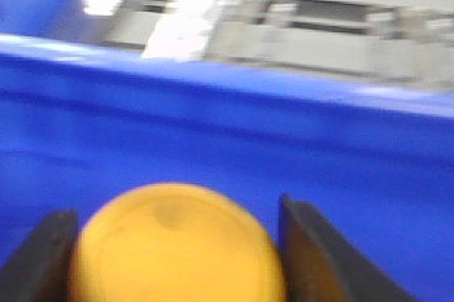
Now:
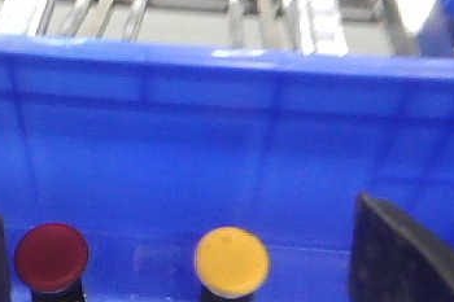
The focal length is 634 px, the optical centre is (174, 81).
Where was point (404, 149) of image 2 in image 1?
out of view
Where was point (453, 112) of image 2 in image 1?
out of view
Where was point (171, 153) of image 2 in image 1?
[346, 199]
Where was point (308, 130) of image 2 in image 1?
out of view
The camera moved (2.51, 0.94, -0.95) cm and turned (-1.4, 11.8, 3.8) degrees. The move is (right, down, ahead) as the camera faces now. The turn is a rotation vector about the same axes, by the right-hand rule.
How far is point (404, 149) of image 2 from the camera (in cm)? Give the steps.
Match in image 1: out of view, so can't triangulate
Depth ~ 34.6 cm
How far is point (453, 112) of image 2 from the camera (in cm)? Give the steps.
Match in image 1: out of view, so can't triangulate
Depth ~ 32.6 cm
